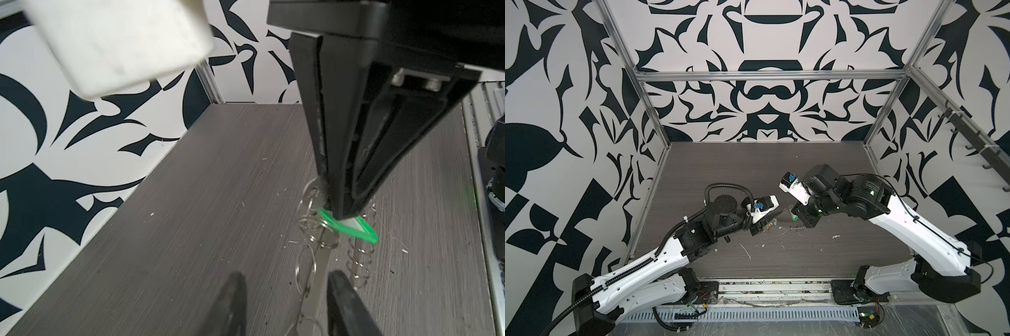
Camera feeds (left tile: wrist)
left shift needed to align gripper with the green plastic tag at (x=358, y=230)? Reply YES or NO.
NO
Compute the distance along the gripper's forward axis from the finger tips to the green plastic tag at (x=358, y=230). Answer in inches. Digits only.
1.6
